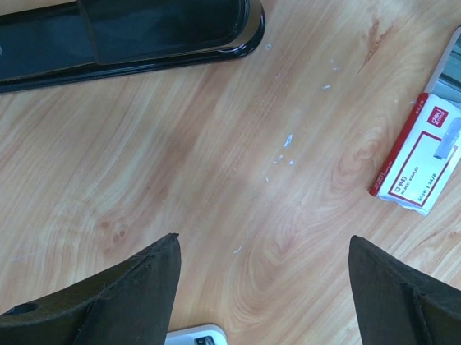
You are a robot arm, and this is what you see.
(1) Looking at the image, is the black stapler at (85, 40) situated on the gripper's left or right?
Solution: Going by the photo, left.
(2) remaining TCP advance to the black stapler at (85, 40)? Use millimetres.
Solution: 55 mm along the approach axis.
